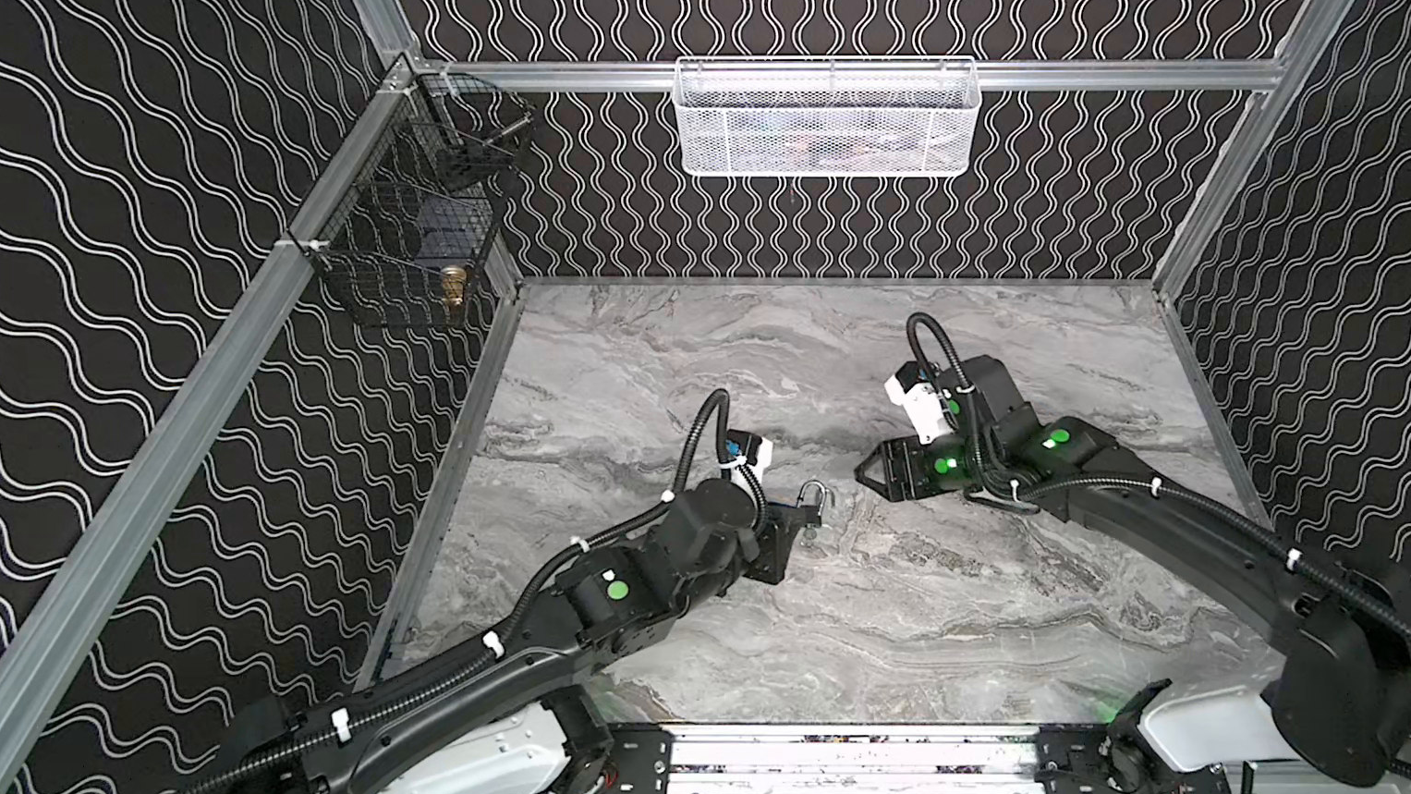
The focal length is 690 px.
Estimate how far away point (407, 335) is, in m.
0.961
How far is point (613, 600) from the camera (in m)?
0.540
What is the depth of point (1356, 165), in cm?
83.0
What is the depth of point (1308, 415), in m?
0.910
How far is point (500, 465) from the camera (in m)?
0.997
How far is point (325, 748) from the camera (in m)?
0.422
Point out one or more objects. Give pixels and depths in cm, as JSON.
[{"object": "black wire basket", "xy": [430, 179], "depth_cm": 101.5}, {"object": "aluminium base rail", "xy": [711, 768], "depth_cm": 77.0}, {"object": "brass padlock in basket", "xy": [454, 276], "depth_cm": 82.8}, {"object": "white wire mesh basket", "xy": [827, 105], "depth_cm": 60.2}]
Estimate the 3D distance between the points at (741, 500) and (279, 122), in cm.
62.6
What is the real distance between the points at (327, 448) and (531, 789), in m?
0.453
